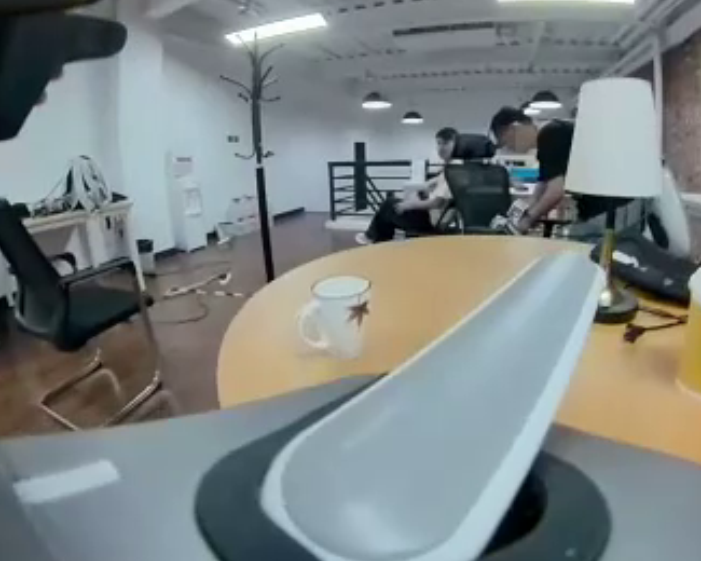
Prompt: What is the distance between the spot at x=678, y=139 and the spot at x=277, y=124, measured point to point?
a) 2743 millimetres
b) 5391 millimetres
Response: b)

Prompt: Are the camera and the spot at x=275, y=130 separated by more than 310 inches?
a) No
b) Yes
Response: a)

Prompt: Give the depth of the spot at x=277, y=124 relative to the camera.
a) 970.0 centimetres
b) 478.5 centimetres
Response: b)

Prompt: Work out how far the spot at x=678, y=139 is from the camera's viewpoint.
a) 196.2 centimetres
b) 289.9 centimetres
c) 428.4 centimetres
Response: a)

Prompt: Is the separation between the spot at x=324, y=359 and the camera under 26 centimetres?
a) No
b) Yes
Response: a)

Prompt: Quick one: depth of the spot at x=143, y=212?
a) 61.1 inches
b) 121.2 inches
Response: b)

